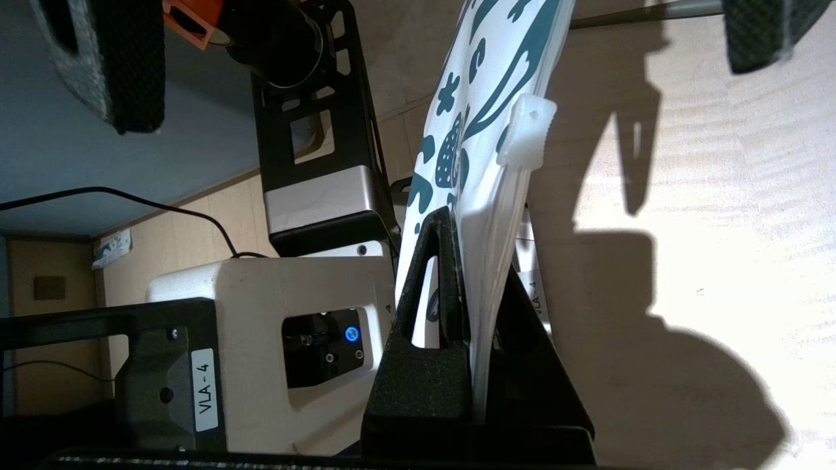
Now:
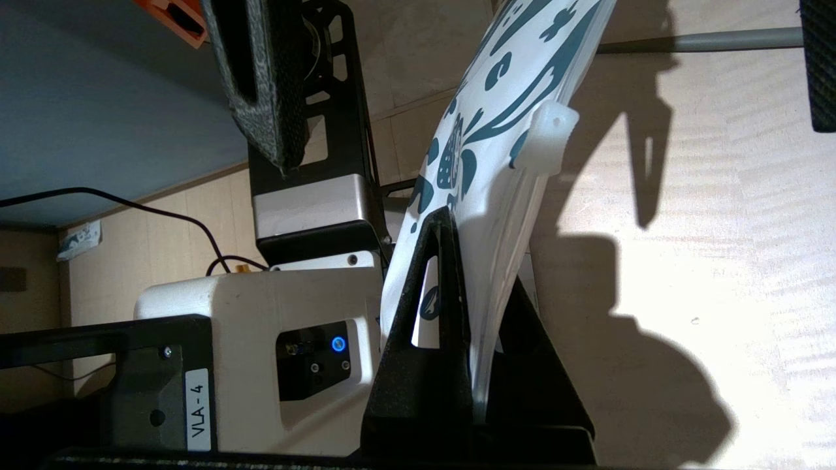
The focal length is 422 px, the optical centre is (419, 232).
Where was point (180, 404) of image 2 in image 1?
[187, 382]
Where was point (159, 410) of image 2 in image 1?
[167, 388]
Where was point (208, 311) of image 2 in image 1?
[211, 294]
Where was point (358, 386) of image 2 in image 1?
[369, 372]
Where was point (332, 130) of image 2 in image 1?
[338, 124]
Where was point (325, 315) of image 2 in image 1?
[333, 302]
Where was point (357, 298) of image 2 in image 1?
[366, 286]
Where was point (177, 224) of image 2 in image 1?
[201, 229]
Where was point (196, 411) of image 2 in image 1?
[202, 389]
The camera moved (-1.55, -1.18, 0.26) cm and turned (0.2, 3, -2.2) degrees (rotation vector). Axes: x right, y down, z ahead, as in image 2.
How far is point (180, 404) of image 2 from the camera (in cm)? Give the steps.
Match in image 1: (187, 382)
Lens distortion: small
With the camera's turn undone = (187, 382) rotated by (-0.2, -3, 2.2) degrees = (151, 379)
Disparity in x = 151 − 180 = -29 px
Pixels from centre = 151 − 419 = -268 px
Depth = (focal length × move right − pixels from centre × move ahead) ÷ disparity = (422 × (-1.55) − (-268) × 0.26) ÷ (-29) = (-654.1 − (-69.68)) ÷ (-29) = -584.42 ÷ (-29) = 20.2 cm
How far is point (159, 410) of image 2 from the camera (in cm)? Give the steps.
Match in image 1: (167, 388)
Lens distortion: small
With the camera's turn undone = (167, 388) rotated by (-0.2, -3, 2.2) degrees = (130, 384)
Disparity in x = 130 − 159 = -29 px
Pixels from centre = 130 − 419 = -289 px
Depth = (focal length × move right − pixels from centre × move ahead) ÷ disparity = (422 × (-1.55) − (-289) × 0.26) ÷ (-29) = (-654.1 − (-75.14)) ÷ (-29) = -578.96 ÷ (-29) = 20.0 cm
